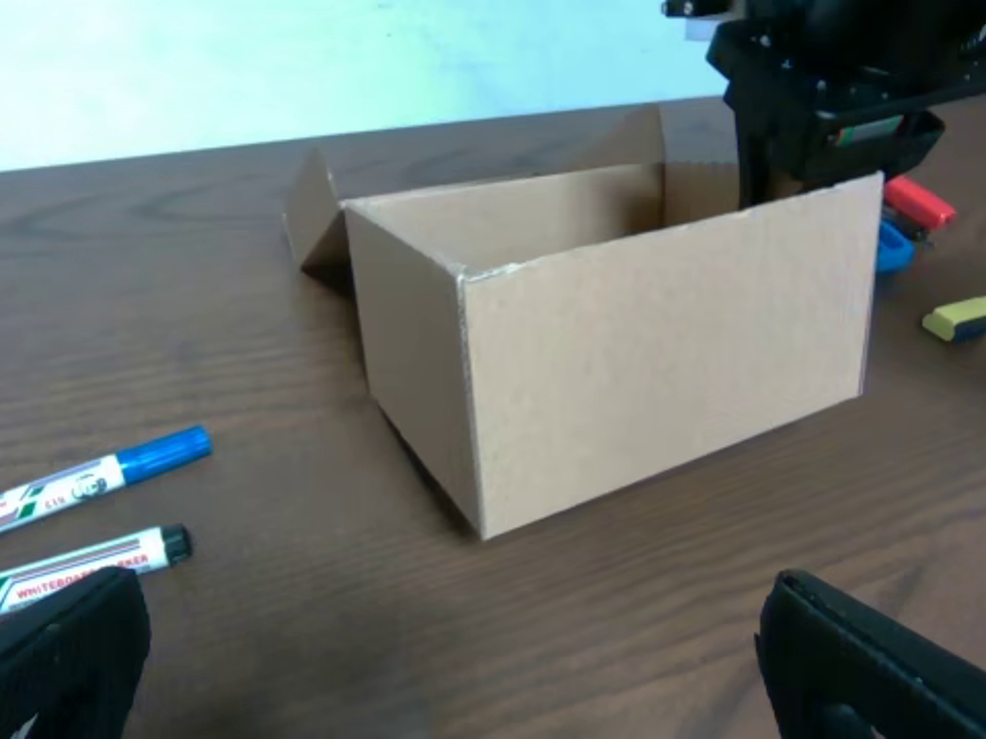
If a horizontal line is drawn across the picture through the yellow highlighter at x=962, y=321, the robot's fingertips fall below it.
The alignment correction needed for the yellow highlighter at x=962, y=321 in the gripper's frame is 31.5 centimetres to the right and 7.9 centimetres down.
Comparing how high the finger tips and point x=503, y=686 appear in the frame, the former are higher.
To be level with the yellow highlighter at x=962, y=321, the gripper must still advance 30.8 centimetres.
